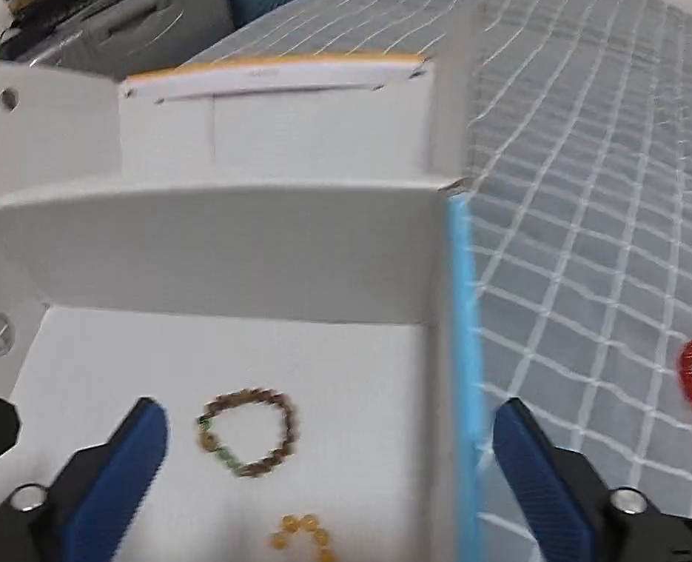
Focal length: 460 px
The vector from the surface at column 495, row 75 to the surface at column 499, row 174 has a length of 0.24 metres.
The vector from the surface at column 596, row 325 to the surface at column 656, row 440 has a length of 0.10 metres.
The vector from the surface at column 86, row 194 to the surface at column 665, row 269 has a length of 0.44 metres.
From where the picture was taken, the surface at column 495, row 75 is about 0.56 metres away.
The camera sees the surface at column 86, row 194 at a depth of 0.24 metres.
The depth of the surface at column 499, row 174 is 0.42 metres.
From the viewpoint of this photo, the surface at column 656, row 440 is 0.23 metres away.
